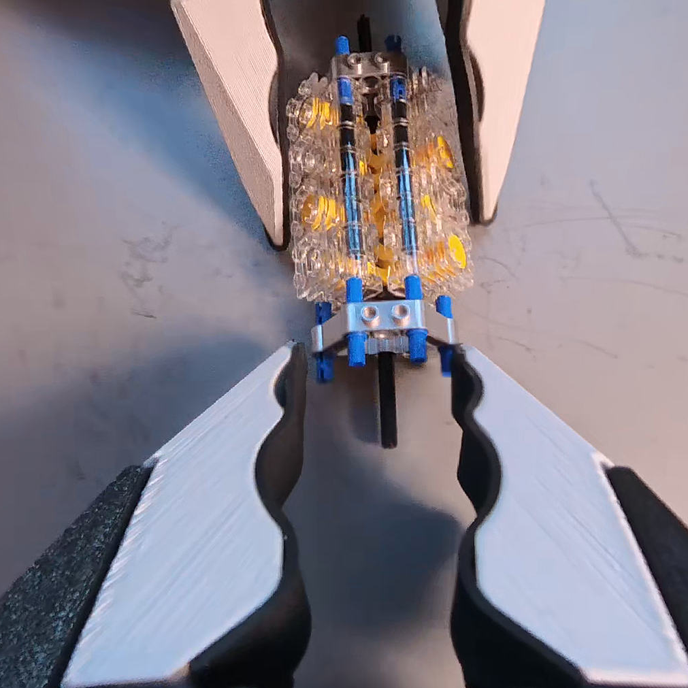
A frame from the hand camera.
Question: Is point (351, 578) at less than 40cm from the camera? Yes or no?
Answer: Yes

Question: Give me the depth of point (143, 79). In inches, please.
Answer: 8.3

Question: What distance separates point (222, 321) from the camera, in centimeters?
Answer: 17.5

